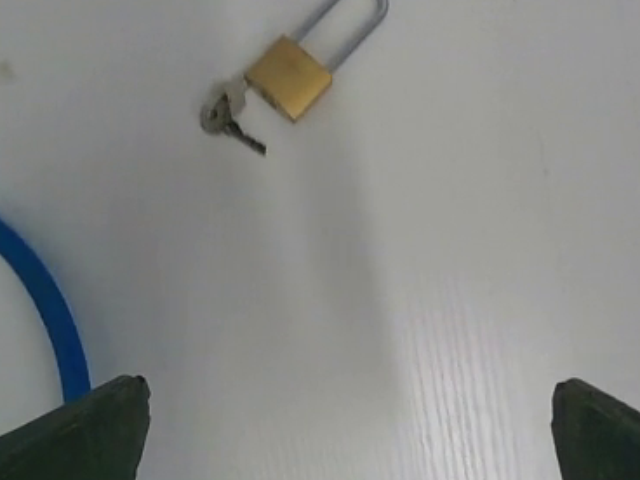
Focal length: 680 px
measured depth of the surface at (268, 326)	30.6 cm.
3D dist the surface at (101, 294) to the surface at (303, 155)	11.0 cm.
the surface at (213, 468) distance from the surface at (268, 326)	6.9 cm.
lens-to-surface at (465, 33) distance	31.5 cm.
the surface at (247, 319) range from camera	30.6 cm.
